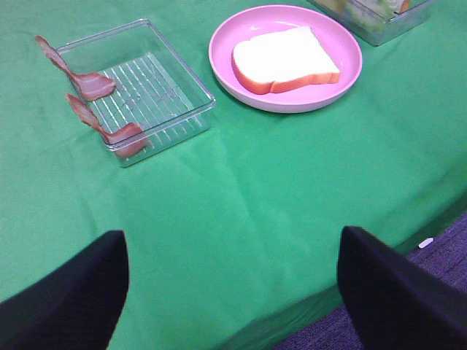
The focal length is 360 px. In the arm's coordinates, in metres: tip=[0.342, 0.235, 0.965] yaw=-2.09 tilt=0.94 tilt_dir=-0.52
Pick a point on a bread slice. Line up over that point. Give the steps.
Bread slice: at (287, 60)
Where the gripper would land: (224, 342)
Error right in the image ≈ 0.082 m
Error up in the image ≈ 0.344 m
Image right, in the arm's axes = (cos(yaw), sin(yaw)) = (cos(-2.09), sin(-2.09)) = (-0.496, -0.868)
Image up, in the arm's axes = (-sin(yaw), cos(yaw)) = (0.868, -0.496)
Move = error right · image right + error up · image up = 0.082 · (-0.496, -0.868) + 0.344 · (0.868, -0.496) = (0.258, -0.242) m
Target = tip + move = (0.342, 0.235) + (0.258, -0.242) = (0.600, -0.007) m
Distance to move = √(0.258² + (-0.242)²) = 0.354 m
Lined up already (within 0.02 m)? 0.354 ≥ 0.02, so no
